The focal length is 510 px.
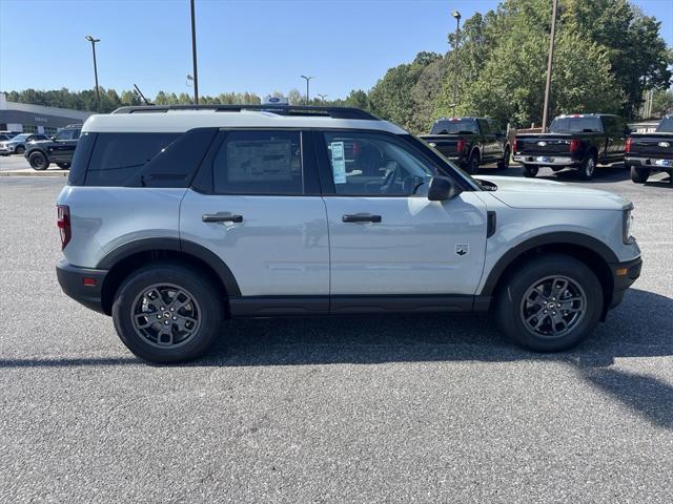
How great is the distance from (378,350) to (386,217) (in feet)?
3.63

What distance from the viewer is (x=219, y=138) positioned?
382cm

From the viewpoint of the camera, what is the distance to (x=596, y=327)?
450cm

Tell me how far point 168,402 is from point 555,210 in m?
3.10

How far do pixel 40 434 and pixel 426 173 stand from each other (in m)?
3.08

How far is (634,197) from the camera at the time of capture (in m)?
12.3

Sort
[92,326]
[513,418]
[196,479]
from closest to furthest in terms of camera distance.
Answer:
1. [196,479]
2. [513,418]
3. [92,326]

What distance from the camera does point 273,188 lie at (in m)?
3.80

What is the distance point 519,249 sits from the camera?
3873 millimetres

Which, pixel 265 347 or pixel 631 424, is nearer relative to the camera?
pixel 631 424

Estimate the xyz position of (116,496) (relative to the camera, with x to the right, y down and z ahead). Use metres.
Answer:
(-1.07, 1.19, 2.49)

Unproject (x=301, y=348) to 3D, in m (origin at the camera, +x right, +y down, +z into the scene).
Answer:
(-0.29, 0.79, 4.19)

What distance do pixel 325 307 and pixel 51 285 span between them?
3775 mm

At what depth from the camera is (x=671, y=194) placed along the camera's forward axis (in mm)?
12734

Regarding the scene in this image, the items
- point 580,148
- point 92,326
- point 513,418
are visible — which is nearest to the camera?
point 513,418

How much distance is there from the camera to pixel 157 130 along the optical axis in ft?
12.5

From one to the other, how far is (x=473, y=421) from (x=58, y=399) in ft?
8.81

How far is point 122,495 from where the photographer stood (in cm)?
250

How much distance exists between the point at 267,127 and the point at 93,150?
4.22 feet

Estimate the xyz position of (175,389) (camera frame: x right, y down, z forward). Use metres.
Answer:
(-1.12, 0.95, 3.55)

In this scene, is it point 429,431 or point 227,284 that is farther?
point 227,284

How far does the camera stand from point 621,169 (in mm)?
19078
